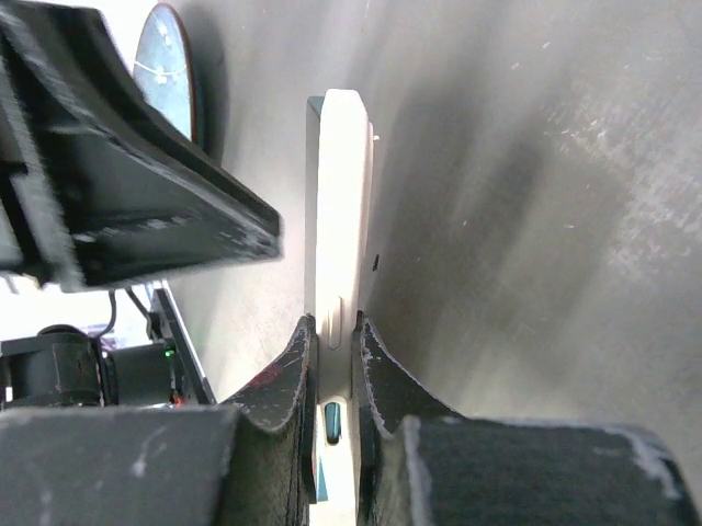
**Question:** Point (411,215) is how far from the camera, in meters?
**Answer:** 0.181m or so.

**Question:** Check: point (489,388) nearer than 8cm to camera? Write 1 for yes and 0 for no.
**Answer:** 0

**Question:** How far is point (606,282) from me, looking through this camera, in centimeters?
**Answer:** Maybe 12.3cm.

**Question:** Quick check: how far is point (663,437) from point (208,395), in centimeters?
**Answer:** About 36.5cm.

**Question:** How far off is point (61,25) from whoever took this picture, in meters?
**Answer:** Maybe 0.156m.

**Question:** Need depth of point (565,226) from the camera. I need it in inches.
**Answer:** I'd estimate 5.2in.

